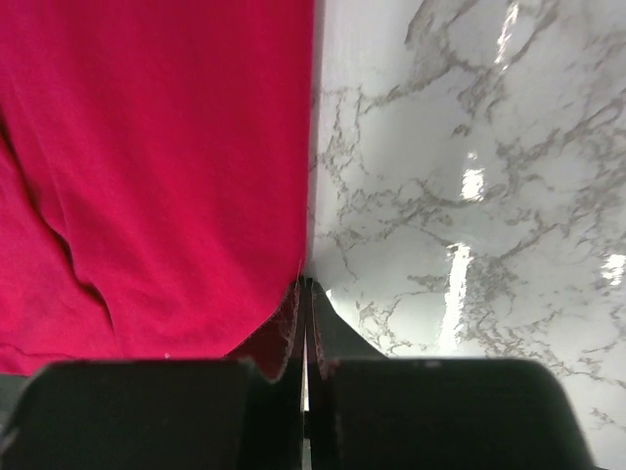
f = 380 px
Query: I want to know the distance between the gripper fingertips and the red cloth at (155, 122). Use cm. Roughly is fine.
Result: 8 cm.
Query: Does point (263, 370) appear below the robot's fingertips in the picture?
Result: Yes.
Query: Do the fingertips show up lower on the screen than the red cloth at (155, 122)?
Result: Yes.
